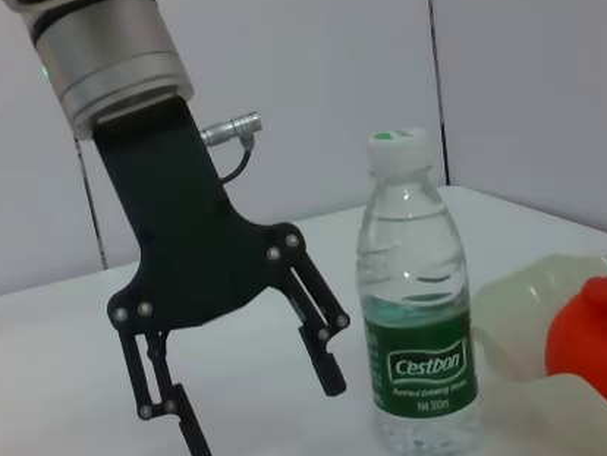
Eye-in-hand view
Prompt: distance camera the spot at (21, 398)
[A] 63.9 cm
[B] 42.0 cm
Response: A

Prompt: what's the gap in depth from the spot at (140, 181) to the spot at (66, 242)
[A] 24.0 cm
[B] 11.4 cm
[C] 5.4 cm
[D] 50.8 cm
Response: D

Prompt: depth of the spot at (69, 315)
[A] 78.5 cm
[B] 169.9 cm
Response: A

